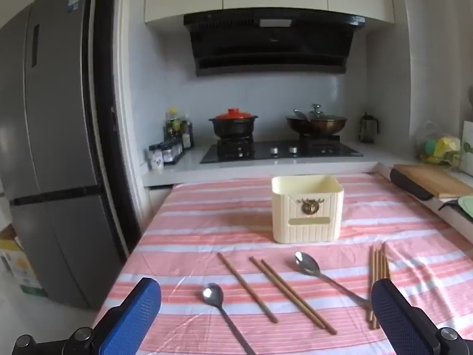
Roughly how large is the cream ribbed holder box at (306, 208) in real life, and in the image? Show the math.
True size ≈ 15.7 cm
Edges: (272, 209), (342, 208)
Size in the image = √((342 − 272)² + (209 − 208)²) = 70 px
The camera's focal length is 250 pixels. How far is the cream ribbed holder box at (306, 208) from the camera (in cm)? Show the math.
Depth = focal length × true size ÷ size in the image = 250 × 15.7 ÷ 70 = 56.1 cm
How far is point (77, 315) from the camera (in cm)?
114.4
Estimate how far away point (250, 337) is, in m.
0.34
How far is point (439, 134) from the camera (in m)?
0.93
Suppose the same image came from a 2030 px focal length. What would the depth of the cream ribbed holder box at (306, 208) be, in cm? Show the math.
Depth = focal length × true size ÷ size in the image = 2030 × 15.7 ÷ 70 = 455.3 cm
